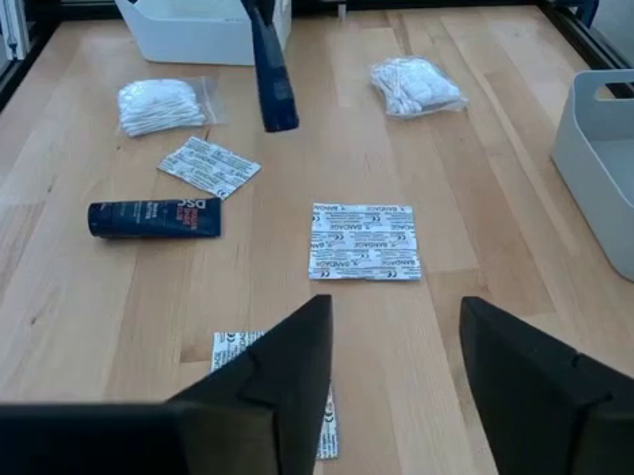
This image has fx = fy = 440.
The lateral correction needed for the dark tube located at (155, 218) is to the left.
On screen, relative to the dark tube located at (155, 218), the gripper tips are lower.
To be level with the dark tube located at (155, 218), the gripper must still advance 0.25 m.
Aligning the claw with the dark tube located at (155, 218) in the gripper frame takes 0.18 m left and 0.05 m down.
